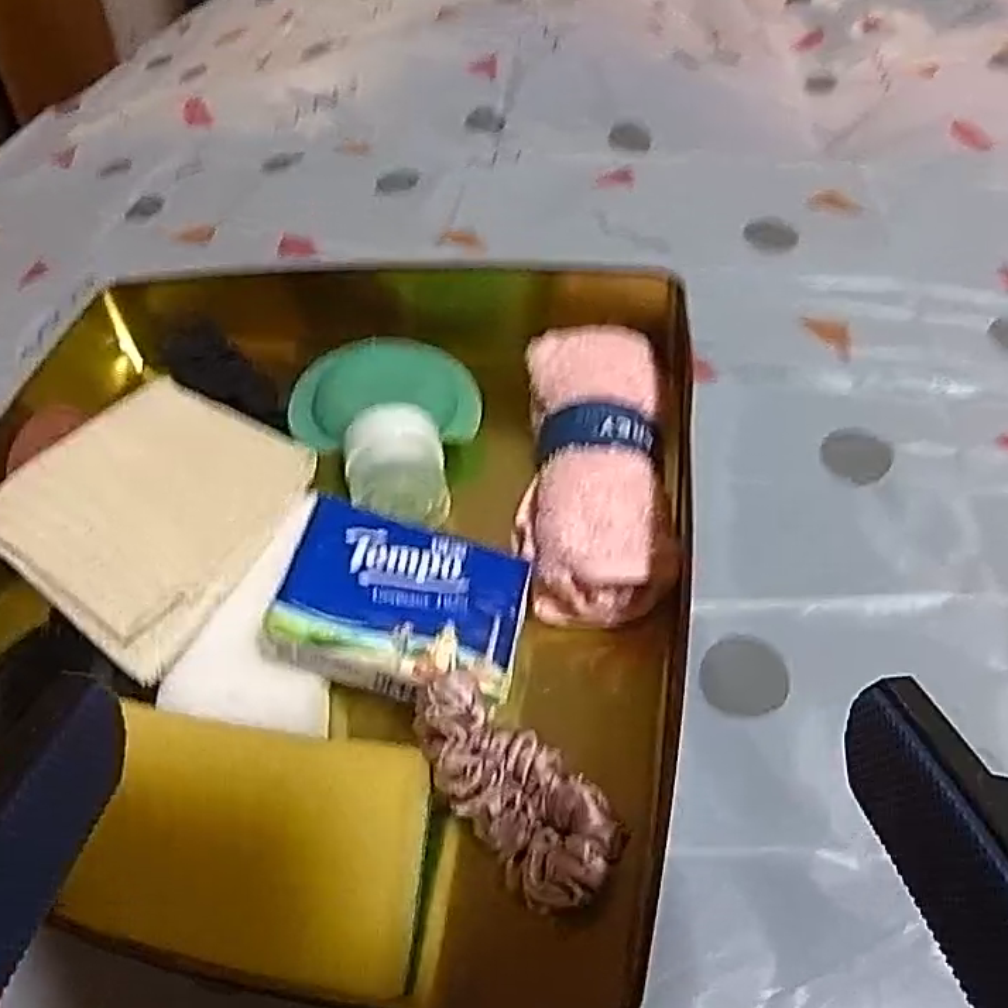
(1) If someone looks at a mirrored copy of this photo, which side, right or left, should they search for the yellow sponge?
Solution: Right.
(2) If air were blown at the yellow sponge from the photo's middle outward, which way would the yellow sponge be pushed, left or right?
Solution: Left.
